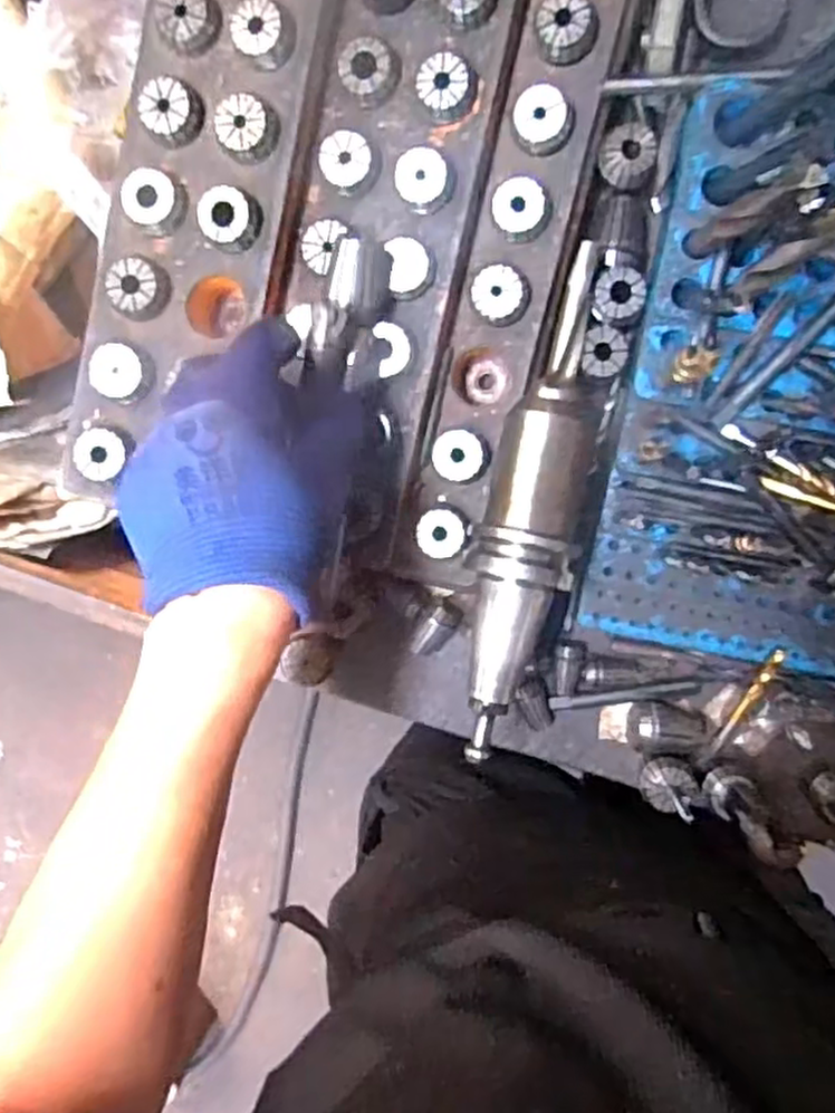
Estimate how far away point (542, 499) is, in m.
0.420
